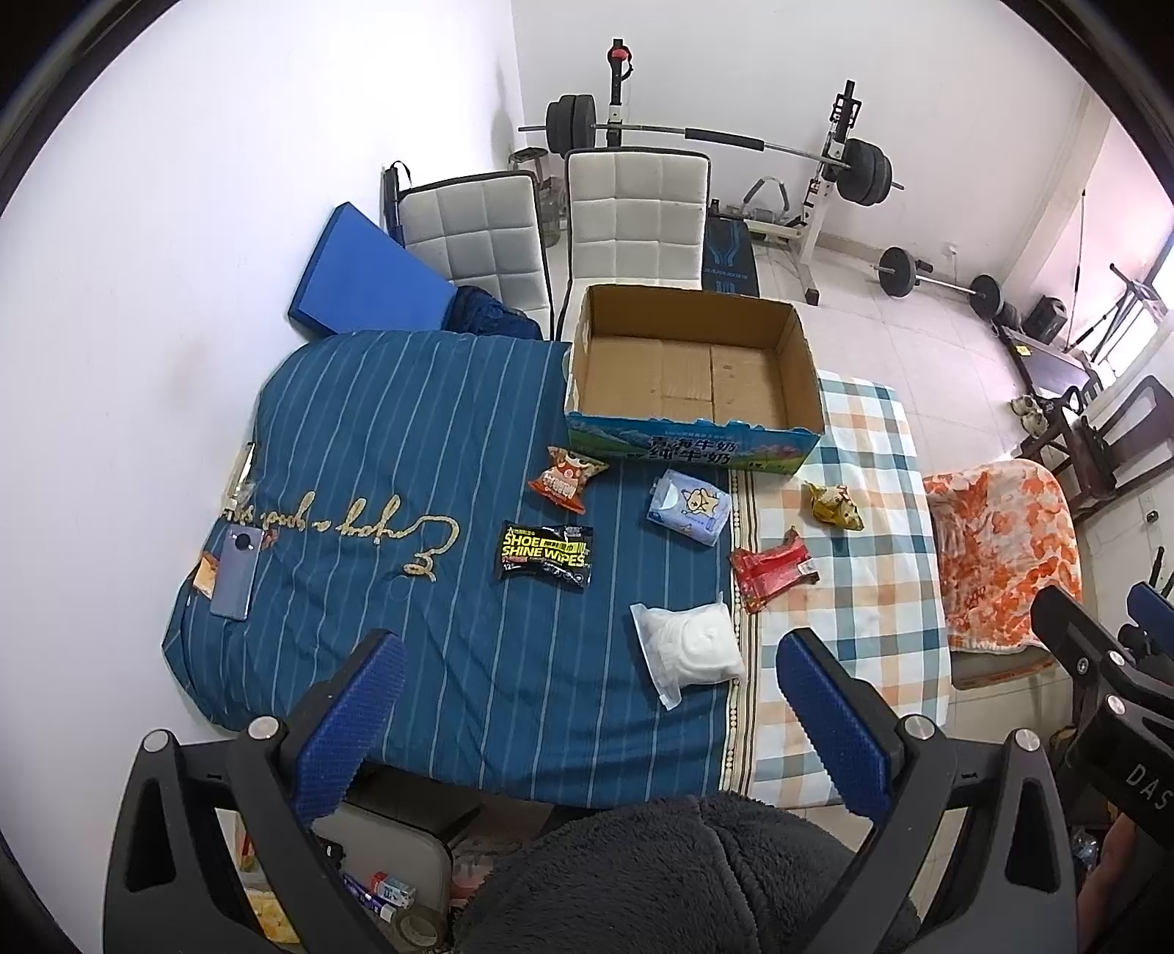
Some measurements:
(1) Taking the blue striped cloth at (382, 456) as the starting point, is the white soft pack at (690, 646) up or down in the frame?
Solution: down
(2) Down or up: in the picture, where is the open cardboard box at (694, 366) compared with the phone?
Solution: up
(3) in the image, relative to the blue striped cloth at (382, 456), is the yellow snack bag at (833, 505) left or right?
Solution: right
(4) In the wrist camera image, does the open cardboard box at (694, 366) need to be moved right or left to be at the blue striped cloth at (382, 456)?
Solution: left
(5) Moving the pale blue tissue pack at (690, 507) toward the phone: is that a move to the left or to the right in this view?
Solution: left
